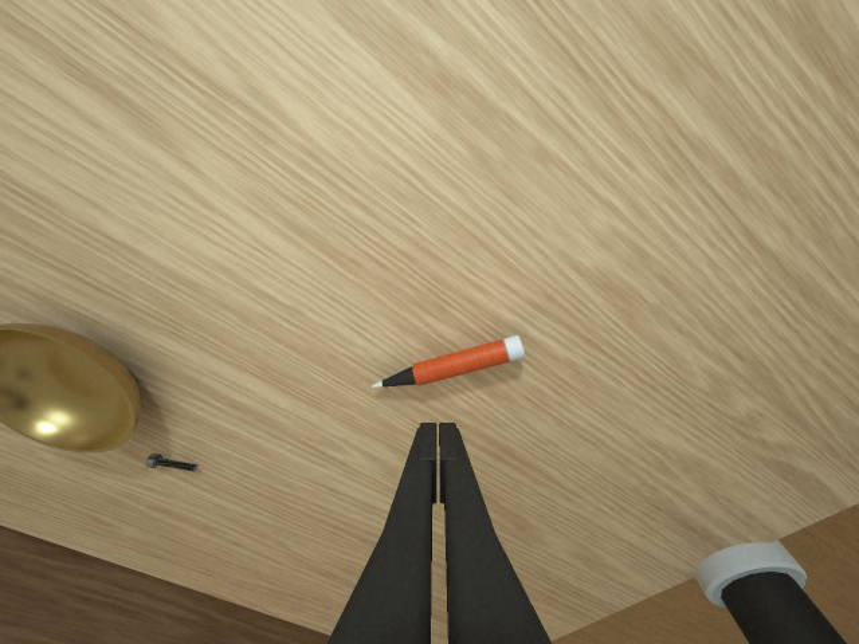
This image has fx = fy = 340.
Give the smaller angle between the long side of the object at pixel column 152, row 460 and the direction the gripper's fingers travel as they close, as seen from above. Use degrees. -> 15°.
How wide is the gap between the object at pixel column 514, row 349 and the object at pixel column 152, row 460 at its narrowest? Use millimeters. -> 182 mm.
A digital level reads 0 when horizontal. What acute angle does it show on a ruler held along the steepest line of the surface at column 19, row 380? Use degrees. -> 44°.
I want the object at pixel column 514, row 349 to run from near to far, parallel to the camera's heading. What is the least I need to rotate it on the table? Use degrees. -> 69°.
